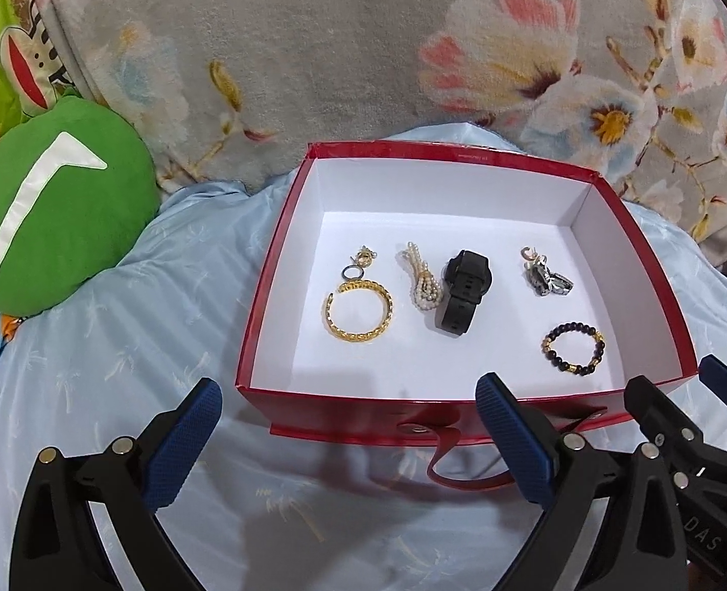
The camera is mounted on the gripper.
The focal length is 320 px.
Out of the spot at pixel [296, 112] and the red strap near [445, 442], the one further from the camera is the spot at pixel [296, 112].
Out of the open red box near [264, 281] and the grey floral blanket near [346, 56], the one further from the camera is the grey floral blanket.
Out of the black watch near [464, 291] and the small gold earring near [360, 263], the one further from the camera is the small gold earring.
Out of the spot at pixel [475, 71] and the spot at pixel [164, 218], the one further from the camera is the spot at pixel [164, 218].
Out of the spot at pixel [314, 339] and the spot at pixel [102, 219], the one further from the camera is the spot at pixel [102, 219].
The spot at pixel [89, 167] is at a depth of 27 cm.
